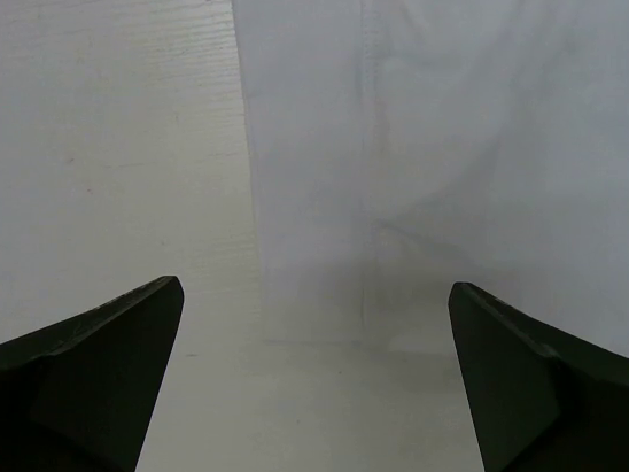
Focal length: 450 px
Prompt: Is the surface at (608,470) nearer the camera than the surface at (214,348) is? Write 1 for yes and 0 for no.
Response: 1

Prompt: Can you measure the surface at (214,348) to the surface at (84,288) in m?
Response: 0.098 meters.

Prompt: Which is farther from the spot the photo was taken from, the surface at (208,114) or the surface at (155,298)?
Response: The surface at (208,114).

Prompt: Does the gap between the lens and the surface at (608,82) exceed 0.52 meters? Write 1 for yes and 0 for no.
Response: 0

Prompt: Give me the depth of the surface at (292,237). Measure in m.
Response: 0.280 meters.

Prompt: From the viewpoint of this shot, is the surface at (84,288) under 0.8 meters away? Write 1 for yes and 0 for no.
Response: 1

